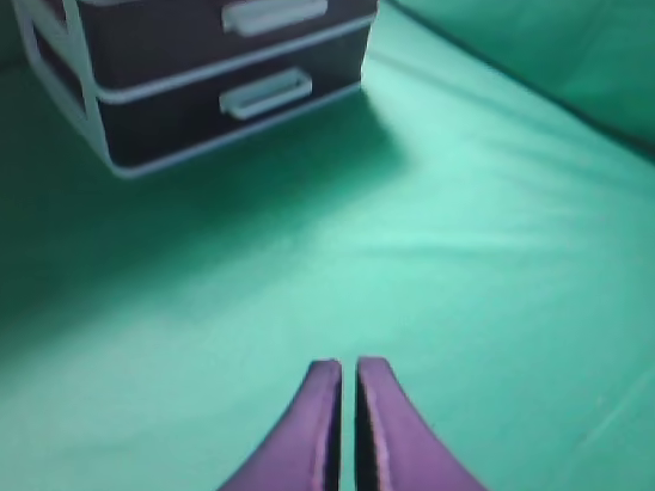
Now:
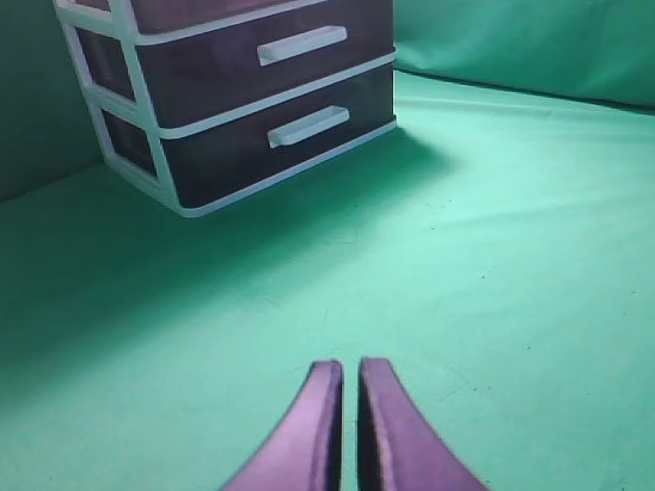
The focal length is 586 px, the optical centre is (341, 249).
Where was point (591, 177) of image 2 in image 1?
[533, 216]
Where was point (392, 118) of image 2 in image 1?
[358, 79]
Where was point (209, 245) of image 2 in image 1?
[138, 223]
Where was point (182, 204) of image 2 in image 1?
[113, 162]
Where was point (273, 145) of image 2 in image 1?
[223, 109]
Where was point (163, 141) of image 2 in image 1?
[99, 101]
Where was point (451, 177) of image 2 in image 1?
[401, 180]
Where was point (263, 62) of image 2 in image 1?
[226, 28]
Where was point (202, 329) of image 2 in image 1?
[118, 342]
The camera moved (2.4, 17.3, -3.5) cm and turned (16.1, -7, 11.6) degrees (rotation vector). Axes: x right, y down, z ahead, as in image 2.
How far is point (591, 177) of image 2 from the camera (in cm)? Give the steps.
In image 1: (533, 216)
Lens distortion: small
With the camera's turn undone = (533, 216) rotated by (-16.1, 7, -11.6) degrees = (625, 336)
Parallax in y = 336 - 177 = 159 px
Pixels from centre = 336 - 249 = 87 px
Depth = (focal length × move down - pixels from centre × move ahead) / parallax = (586 × 17.3 - 87 × (-3.5)) / 159 = (10137.8 - (-304.5)) / 159 = 10442.3 / 159 = 65.7 cm
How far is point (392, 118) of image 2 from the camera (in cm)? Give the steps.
In image 1: (358, 79)
Lens distortion: small
With the camera's turn undone = (358, 79) rotated by (-16.1, 7, -11.6) degrees = (411, 240)
Parallax in y = 240 - 118 = 122 px
Pixels from centre = 240 - 249 = -9 px
Depth = (focal length × move down - pixels from centre × move ahead) / parallax = (586 × 17.3 - (-9) × (-3.5)) / 122 = (10137.8 - 31.5) / 122 = 10106.3 / 122 = 82.8 cm
